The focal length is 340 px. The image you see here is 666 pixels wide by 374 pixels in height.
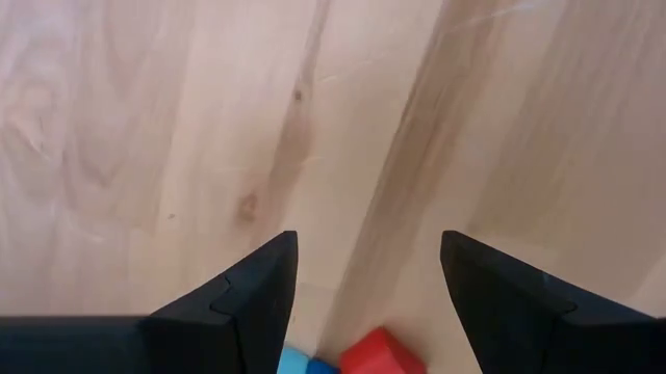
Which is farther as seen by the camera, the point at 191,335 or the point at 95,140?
the point at 95,140

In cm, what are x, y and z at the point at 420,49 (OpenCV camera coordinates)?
(3.4, -5.7, 13.5)

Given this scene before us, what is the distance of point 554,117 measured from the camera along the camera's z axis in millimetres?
142

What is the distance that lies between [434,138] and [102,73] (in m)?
0.14

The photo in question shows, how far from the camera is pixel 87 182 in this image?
0.15 metres

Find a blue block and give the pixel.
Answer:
(301, 364)

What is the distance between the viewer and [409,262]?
16.3 cm

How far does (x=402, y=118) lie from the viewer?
14.3cm

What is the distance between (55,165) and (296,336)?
0.461ft

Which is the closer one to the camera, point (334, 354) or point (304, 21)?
point (304, 21)

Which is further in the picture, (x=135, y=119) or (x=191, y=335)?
(x=135, y=119)

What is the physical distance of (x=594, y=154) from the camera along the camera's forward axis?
0.15 metres

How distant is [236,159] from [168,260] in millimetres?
64

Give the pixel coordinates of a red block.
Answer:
(380, 353)

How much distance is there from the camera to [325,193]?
15.4 cm

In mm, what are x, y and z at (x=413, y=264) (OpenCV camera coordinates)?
(38, 36, 163)

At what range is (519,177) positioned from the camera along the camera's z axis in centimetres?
15.0

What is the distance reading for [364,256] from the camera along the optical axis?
162mm

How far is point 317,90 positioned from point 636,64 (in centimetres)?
12.9
